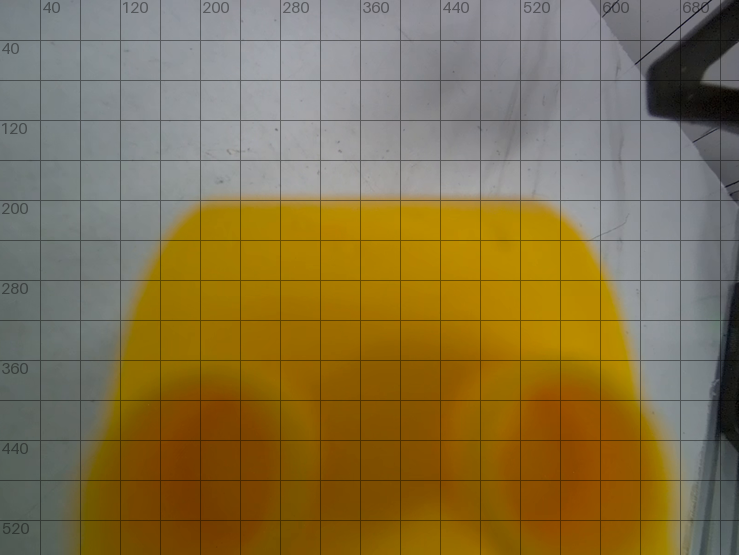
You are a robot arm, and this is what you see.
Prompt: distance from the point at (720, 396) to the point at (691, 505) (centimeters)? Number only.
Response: 10.4

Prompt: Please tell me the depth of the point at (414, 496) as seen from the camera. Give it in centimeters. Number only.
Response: 8.8

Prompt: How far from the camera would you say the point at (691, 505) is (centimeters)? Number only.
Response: 19.9

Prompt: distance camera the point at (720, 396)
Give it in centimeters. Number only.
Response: 24.7

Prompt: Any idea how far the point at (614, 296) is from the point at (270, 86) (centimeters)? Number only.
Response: 26.8

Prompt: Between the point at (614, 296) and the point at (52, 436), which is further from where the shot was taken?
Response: point at (614, 296)

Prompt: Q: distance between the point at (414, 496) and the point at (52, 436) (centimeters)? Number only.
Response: 11.0

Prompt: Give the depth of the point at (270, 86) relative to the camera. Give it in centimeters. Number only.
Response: 16.5

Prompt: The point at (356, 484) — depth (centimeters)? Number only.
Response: 8.7

